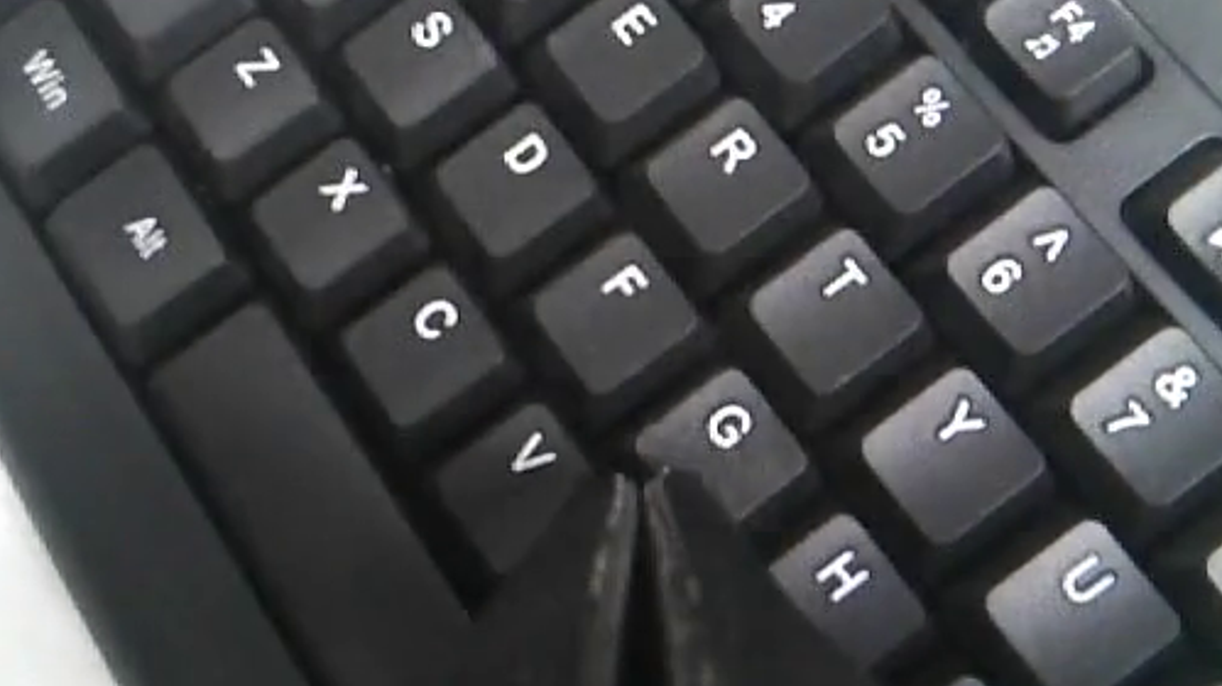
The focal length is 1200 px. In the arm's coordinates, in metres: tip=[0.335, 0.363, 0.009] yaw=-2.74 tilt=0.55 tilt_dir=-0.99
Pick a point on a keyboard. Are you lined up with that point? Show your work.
Keyboard: at (383, 140)
Going straight down, the gripper lands at: (641, 620)
Gap right in the picture ~ -0.031 m
Gap up in the picture ~ 0.052 m
Picture right, in the arm's axes = (cos(yaw), sin(yaw)) = (cos(-2.74), sin(-2.74)) = (-0.920, -0.391)
Picture up, in the arm's axes = (-sin(yaw), cos(yaw)) = (0.391, -0.920)
Move = gap right * picture right + gap up * picture up = -0.031 * (-0.920, -0.391) + 0.052 * (0.391, -0.920) = (0.049, -0.036) m
New position = tip + move = (0.335, 0.363) + (0.049, -0.036) = (0.384, 0.327) m
Distance to move = sqrt(0.049**2 + (-0.036)**2) = 0.061 m
Lined up (within 0.02 m)? 0.061 >= 0.02, so no
